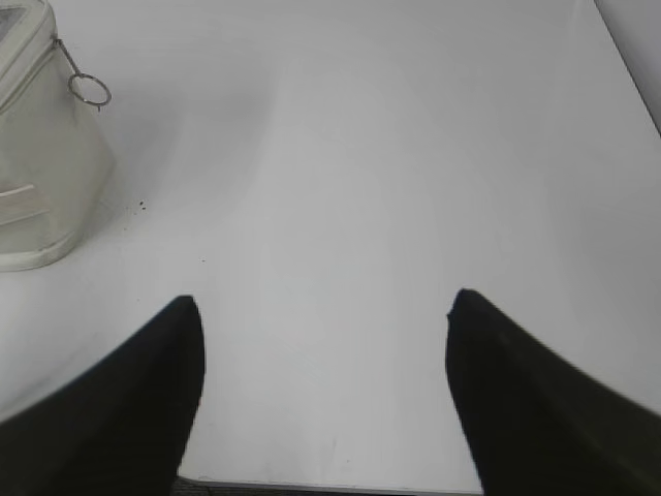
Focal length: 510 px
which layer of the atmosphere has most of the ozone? The stratosphere
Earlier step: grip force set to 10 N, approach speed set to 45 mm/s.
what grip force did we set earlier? The grip force was set to 10 N.
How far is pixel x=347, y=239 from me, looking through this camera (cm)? 41.0 cm, roughly.
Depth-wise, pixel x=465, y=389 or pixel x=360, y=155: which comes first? The nearer one is pixel x=465, y=389.
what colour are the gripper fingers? The gripper fingers are black.
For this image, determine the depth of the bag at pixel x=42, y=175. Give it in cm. 34.2 cm from the camera.
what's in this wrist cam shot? Two dark gripper fingers over a mostly empty white surface, with a pale bag-like item with a ring pull partly in view at the upper left and a few tiny dark specks near it.
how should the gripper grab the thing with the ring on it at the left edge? Gently by its body, not the ring
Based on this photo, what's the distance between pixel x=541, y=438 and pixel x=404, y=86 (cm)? It's about 48.3 cm.
